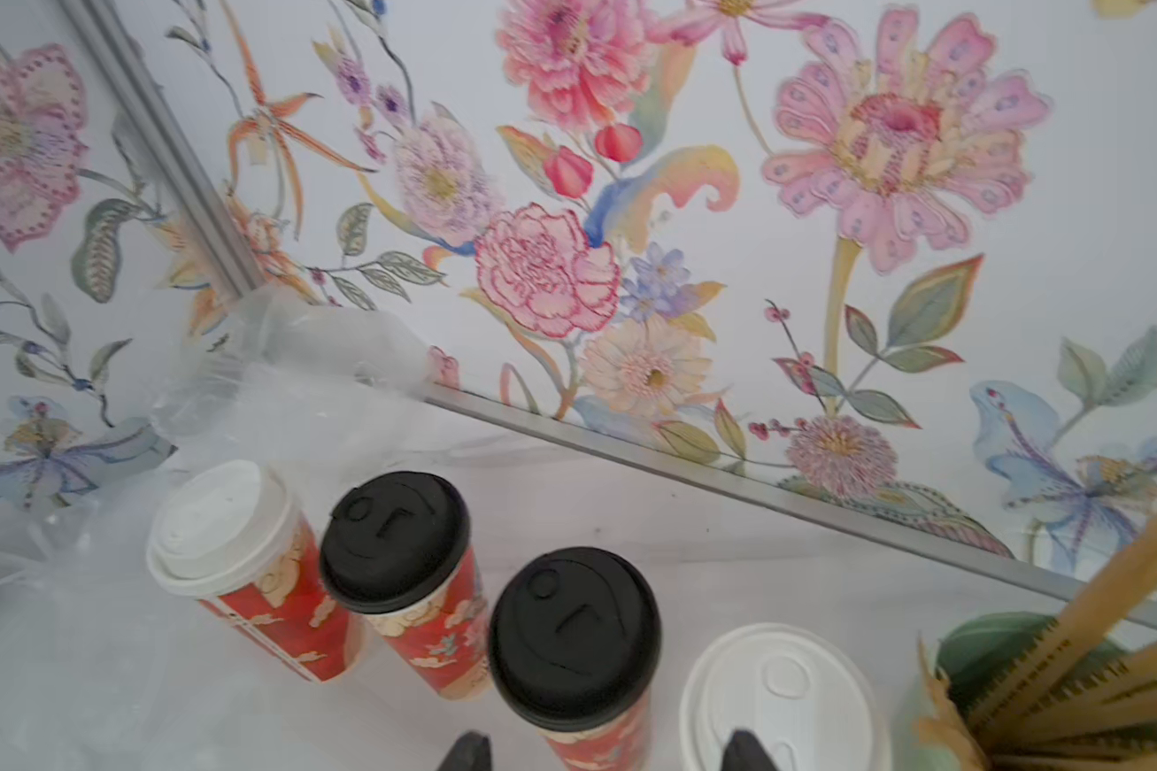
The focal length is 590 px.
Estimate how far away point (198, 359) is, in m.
0.748
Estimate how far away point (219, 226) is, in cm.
71.0
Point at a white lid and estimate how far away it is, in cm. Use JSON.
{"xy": [772, 682], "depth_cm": 25.9}
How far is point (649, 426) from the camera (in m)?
0.613
